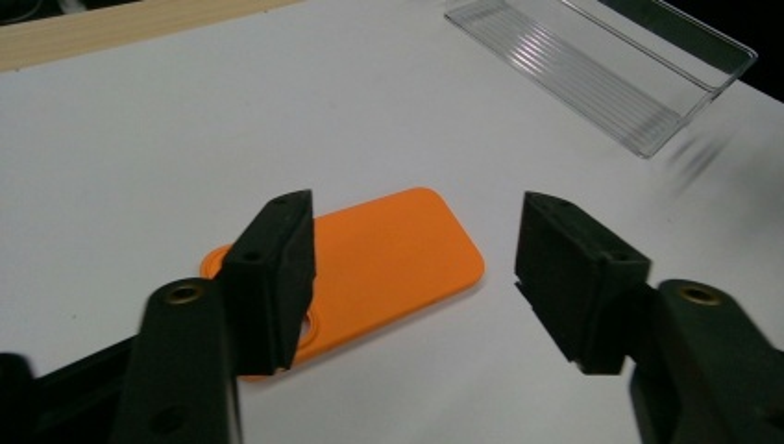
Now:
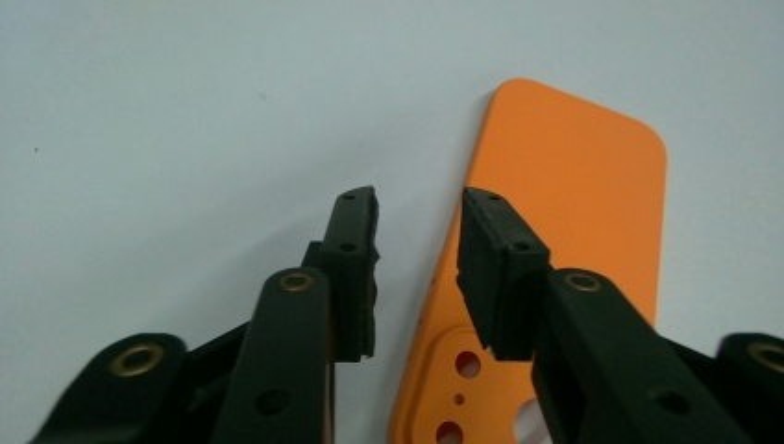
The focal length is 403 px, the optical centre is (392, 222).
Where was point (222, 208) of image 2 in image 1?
hidden
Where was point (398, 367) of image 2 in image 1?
out of view
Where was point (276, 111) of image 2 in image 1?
hidden
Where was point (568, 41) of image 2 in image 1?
[454, 206]
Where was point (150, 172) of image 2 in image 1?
hidden
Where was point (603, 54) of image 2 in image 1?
[479, 213]
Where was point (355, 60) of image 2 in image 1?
hidden
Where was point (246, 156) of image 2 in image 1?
hidden
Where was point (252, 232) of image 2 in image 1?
hidden
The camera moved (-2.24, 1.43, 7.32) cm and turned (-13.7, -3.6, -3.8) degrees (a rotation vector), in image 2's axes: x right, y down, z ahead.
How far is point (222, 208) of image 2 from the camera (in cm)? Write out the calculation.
In image 1: hidden, so can't triangulate
Depth ≈ 14.1 cm
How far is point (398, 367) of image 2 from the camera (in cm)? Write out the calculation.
In image 1: out of view, so can't triangulate
Depth ≈ 13.1 cm
